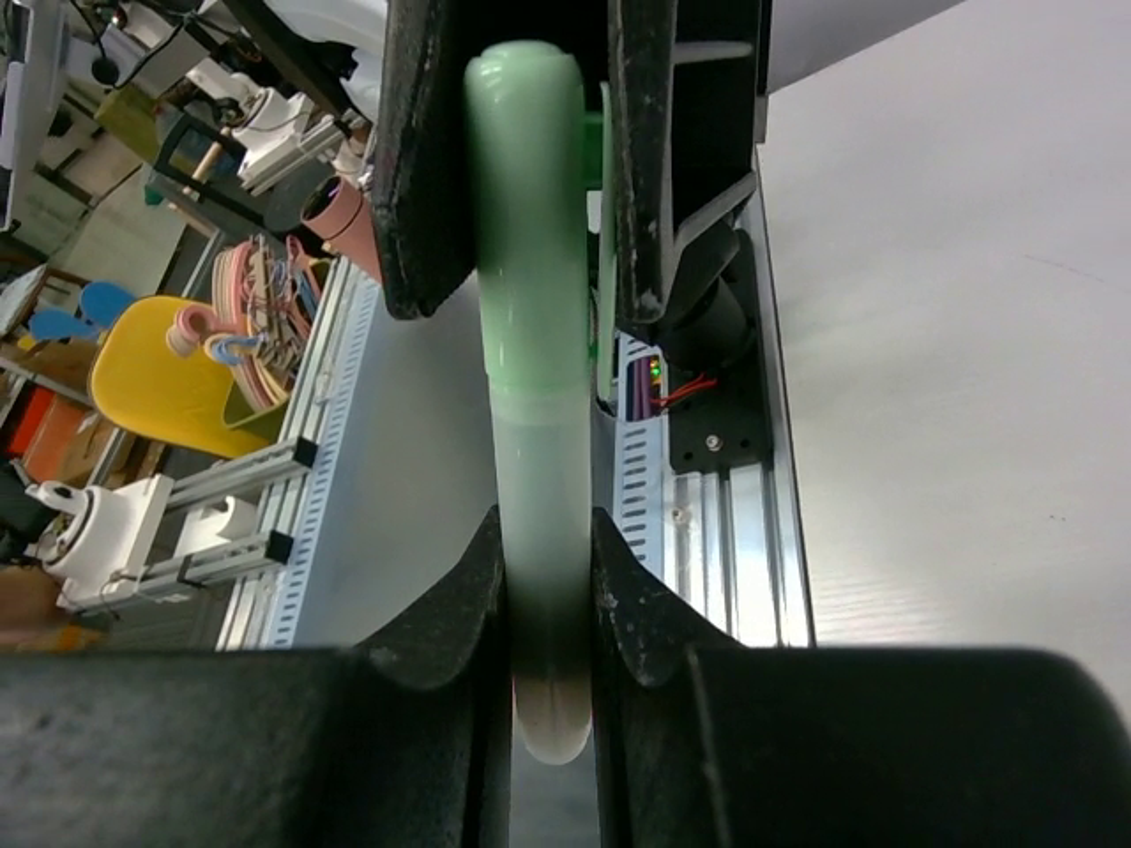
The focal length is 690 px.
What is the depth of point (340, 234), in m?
0.716
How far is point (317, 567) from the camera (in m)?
0.659
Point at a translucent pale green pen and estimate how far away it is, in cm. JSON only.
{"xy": [545, 486], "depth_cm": 9.4}
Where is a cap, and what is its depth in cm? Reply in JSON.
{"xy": [525, 212], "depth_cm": 7.5}
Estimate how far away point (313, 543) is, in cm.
67.8
